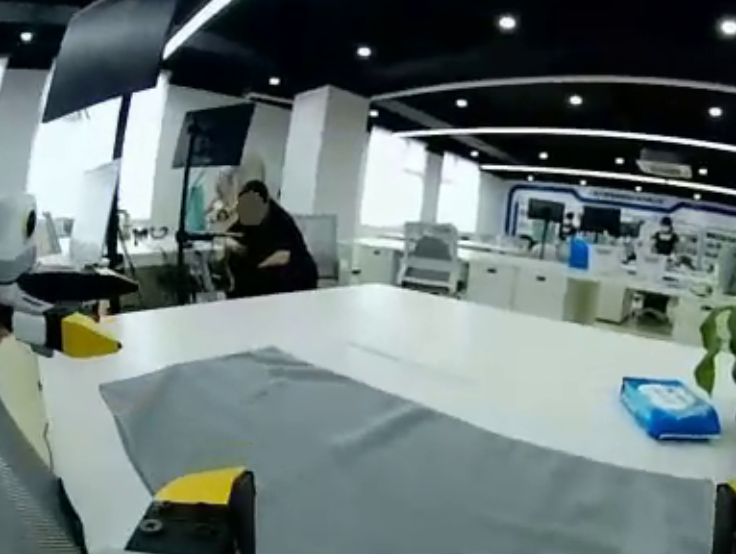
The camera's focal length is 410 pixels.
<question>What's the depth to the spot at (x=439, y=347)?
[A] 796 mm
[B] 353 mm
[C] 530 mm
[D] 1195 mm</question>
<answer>[A] 796 mm</answer>
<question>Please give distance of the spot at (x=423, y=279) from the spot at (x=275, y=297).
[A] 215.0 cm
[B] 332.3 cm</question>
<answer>[A] 215.0 cm</answer>
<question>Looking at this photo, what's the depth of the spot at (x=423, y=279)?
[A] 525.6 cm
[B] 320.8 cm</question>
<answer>[B] 320.8 cm</answer>
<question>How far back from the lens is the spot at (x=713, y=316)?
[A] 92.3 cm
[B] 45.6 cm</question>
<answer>[B] 45.6 cm</answer>
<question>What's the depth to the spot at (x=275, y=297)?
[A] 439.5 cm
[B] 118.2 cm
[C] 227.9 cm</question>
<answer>[B] 118.2 cm</answer>
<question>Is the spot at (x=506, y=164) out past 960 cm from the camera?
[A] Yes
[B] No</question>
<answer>[B] No</answer>
